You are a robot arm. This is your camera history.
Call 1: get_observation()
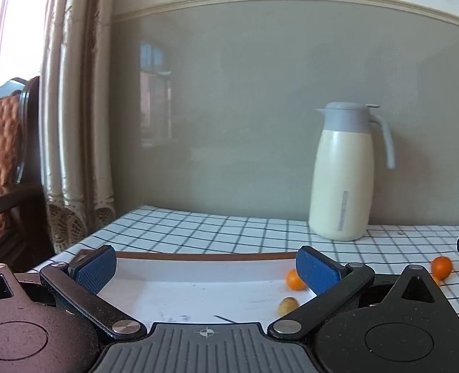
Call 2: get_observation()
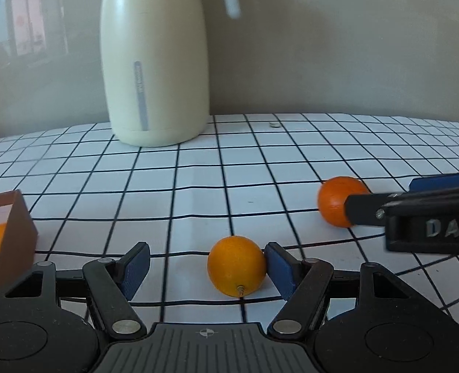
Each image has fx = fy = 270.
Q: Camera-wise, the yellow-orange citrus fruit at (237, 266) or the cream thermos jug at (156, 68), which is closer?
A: The yellow-orange citrus fruit is nearer the lens.
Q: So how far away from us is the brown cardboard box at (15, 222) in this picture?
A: Estimated at 15 centimetres.
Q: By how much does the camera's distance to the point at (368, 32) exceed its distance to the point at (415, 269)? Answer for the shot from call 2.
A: By about 21 centimetres.
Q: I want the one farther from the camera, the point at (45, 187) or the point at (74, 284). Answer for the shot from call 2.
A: The point at (45, 187), I'd say.
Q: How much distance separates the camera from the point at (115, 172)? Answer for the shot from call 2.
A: The camera is 28 centimetres from the point at (115, 172).
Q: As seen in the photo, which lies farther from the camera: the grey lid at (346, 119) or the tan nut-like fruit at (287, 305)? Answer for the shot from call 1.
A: The grey lid is the farther one.
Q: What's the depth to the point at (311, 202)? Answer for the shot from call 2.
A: That's 24 centimetres.
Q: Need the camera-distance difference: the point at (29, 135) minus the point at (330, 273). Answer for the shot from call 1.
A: About 53 centimetres further away.
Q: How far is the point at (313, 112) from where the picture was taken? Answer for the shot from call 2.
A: Looks like 44 centimetres.
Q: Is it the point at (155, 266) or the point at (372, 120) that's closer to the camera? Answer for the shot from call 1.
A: The point at (155, 266), by the look of it.
